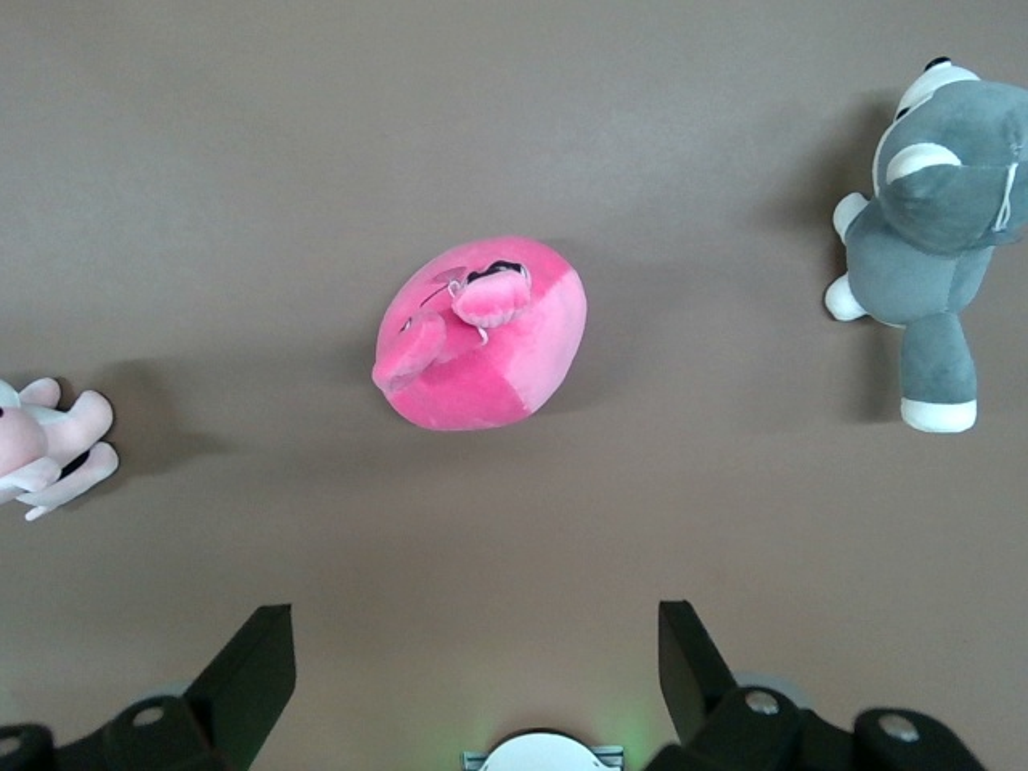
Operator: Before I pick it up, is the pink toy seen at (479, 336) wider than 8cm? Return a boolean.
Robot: True
